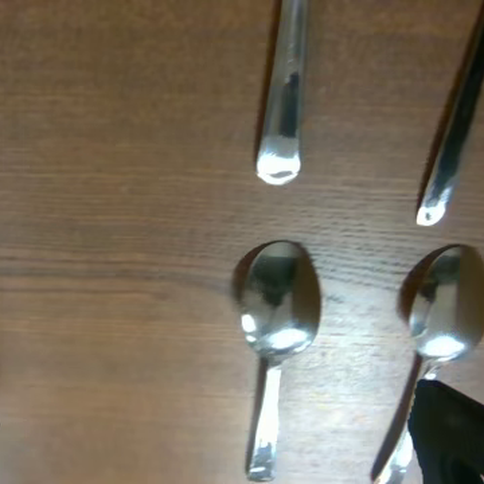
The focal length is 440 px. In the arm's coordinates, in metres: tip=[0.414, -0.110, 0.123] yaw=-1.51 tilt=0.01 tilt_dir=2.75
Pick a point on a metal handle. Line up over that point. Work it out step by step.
Metal handle: at (277, 163)
Going straight down, the gripper lands at: (200, 198)
Error right in the picture ~ 0.035 m
Error up in the picture ~ 0.018 m
Picture right, in the arm's axes = (cos(yaw), sin(yaw)) = (cos(-1.51), sin(-1.51)) = (0.061, -0.998)
Picture up, in the arm's axes = (-sin(yaw), cos(yaw)) = (0.998, 0.061)
Move = error right * picture right + error up * picture up = 0.035 * (0.061, -0.998) + 0.018 * (0.998, 0.061) = (0.020, -0.034) m
New position = tip + move = (0.414, -0.110) + (0.020, -0.034) = (0.434, -0.144) m
Length of the move = sqrt(0.020**2 + (-0.034)**2) = 0.039 m
Already lined up (within 0.02 m)? 0.039 >= 0.02, so no
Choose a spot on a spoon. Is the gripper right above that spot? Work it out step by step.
Spoon: at (280, 297)
Going straight down, the gripper lands at: (200, 198)
Error right in the picture ~ 0.041 m
Error up in the picture ~ -0.053 m
Picture right, in the arm's axes = (cos(yaw), sin(yaw)) = (cos(-1.51), sin(-1.51)) = (0.061, -0.998)
Picture up, in the arm's axes = (-sin(yaw), cos(yaw)) = (0.998, 0.061)
Move = error right * picture right + error up * picture up = 0.041 * (0.061, -0.998) + (-0.053) * (0.998, 0.061) = (-0.050, -0.044) m
New position = tip + move = (0.414, -0.110) + (-0.050, -0.044) = (0.364, -0.154) m
Length of the move = sqrt((-0.050)**2 + (-0.044)**2) = 0.067 m
Lined up (within 0.02 m)? 0.067 >= 0.02, so no
